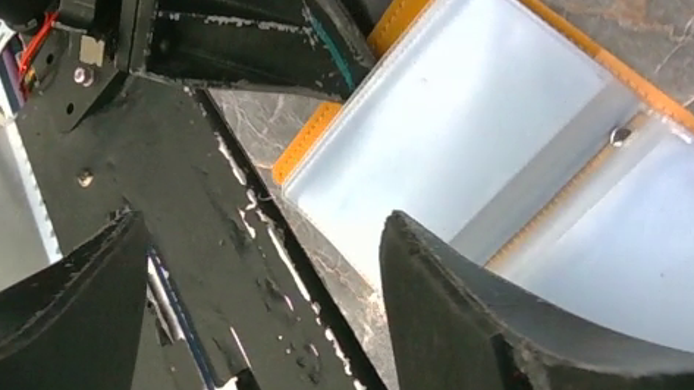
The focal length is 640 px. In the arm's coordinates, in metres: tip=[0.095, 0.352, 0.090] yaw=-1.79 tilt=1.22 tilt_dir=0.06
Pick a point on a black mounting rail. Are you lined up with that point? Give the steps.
Black mounting rail: pixel (238, 239)
Spot straight below the gripper: (415, 247)
Gap right in the picture ≈ -0.079 m
Gap up in the picture ≈ 0.008 m
Picture right, in the arm's axes = (cos(yaw), sin(yaw)) = (cos(-1.79), sin(-1.79)) = (-0.217, -0.976)
Picture up, in the arm's axes = (-sin(yaw), cos(yaw)) = (0.976, -0.217)
Move = gap right · picture right + gap up · picture up = -0.079 · (-0.217, -0.976) + 0.008 · (0.976, -0.217) = (0.025, 0.075) m
Target = tip + move = (0.095, 0.352) + (0.025, 0.075) = (0.120, 0.427) m
Distance to move = √(0.025² + 0.075²) = 0.079 m
Lined up (within 0.02 m)? 0.079 ≥ 0.02, so no
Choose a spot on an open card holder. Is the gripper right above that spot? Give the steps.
Open card holder: pixel (561, 195)
Spot straight below the gripper: (415, 247)
Gap right in the picture ≈ 0.048 m
Gap up in the picture ≈ 0.013 m
Picture right, in the arm's axes = (cos(yaw), sin(yaw)) = (cos(-1.79), sin(-1.79)) = (-0.217, -0.976)
Picture up, in the arm's axes = (-sin(yaw), cos(yaw)) = (0.976, -0.217)
Move = gap right · picture right + gap up · picture up = 0.048 · (-0.217, -0.976) + 0.013 · (0.976, -0.217) = (0.002, -0.050) m
Target = tip + move = (0.095, 0.352) + (0.002, -0.050) = (0.097, 0.302) m
Distance to move = √(0.002² + (-0.050)²) = 0.050 m
Lined up (within 0.02 m)? 0.050 ≥ 0.02, so no
